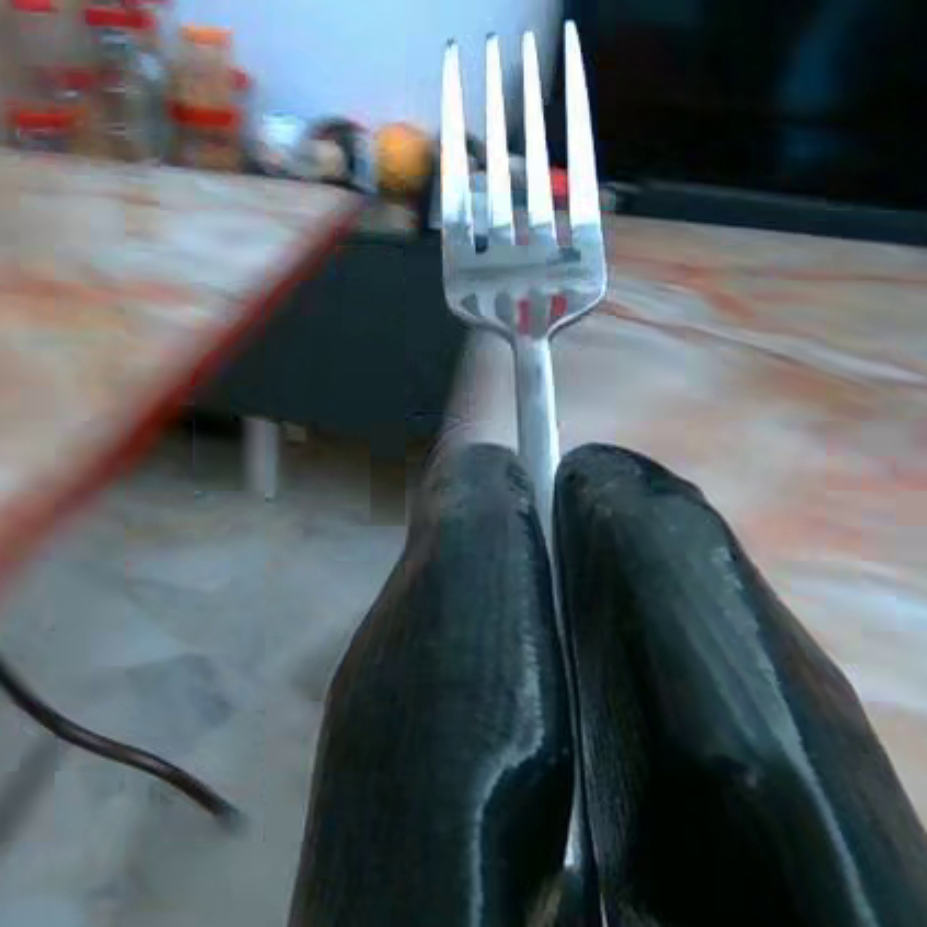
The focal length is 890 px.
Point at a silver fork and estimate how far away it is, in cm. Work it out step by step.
Location: (516, 285)
Edges: (445, 297), (606, 280)
Size in pixels = √((606 - 445)² + (297 - 280)²) = 162 px
Physical size ≈ 2.4 cm
Distance = focal length · physical size / size in pixels = 890 · 2.4 / 162 = 13.2 cm
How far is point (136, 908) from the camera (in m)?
0.895
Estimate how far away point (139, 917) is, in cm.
88.7
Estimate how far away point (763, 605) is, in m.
0.067
